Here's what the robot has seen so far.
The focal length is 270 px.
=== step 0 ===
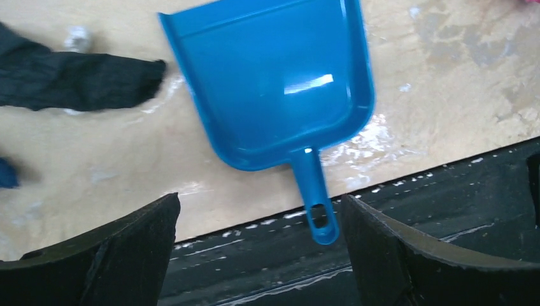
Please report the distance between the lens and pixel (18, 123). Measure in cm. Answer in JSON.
{"estimate_cm": 18.6}

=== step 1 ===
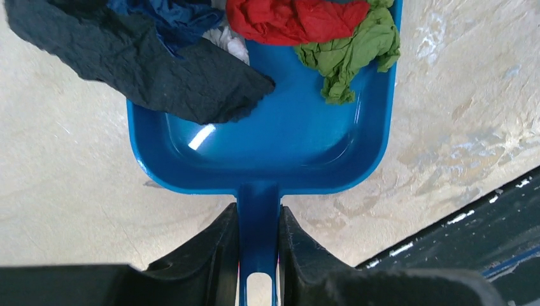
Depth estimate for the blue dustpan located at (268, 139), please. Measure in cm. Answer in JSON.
{"estimate_cm": 14.8}

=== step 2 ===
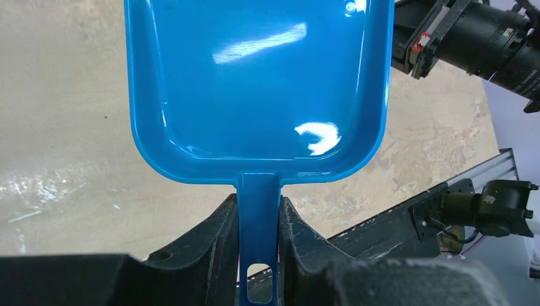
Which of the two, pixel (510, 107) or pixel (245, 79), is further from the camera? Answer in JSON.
{"estimate": "pixel (510, 107)"}

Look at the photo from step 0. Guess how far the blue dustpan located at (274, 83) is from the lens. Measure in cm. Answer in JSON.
{"estimate_cm": 19.8}

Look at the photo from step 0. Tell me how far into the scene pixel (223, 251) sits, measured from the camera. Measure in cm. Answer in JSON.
{"estimate_cm": 22.2}

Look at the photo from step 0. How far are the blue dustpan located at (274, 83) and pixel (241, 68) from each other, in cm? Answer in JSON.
{"estimate_cm": 2.6}

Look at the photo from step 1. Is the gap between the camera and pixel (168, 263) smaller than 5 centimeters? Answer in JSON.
{"estimate": false}

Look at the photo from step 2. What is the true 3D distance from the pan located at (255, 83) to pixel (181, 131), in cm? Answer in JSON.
{"estimate_cm": 4.4}

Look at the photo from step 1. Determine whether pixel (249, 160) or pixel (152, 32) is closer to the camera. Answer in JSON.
{"estimate": "pixel (152, 32)"}

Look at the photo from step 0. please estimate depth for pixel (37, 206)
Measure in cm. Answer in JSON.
{"estimate_cm": 20.1}

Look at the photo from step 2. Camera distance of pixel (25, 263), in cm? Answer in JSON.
{"estimate_cm": 3.2}

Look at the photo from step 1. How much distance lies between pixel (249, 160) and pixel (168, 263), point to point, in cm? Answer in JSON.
{"estimate_cm": 8.8}

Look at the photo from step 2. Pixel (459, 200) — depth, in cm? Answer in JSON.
{"estimate_cm": 50.9}

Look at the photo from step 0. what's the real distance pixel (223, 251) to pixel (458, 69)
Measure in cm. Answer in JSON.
{"estimate_cm": 23.4}

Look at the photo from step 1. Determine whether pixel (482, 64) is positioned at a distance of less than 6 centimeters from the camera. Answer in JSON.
{"estimate": false}

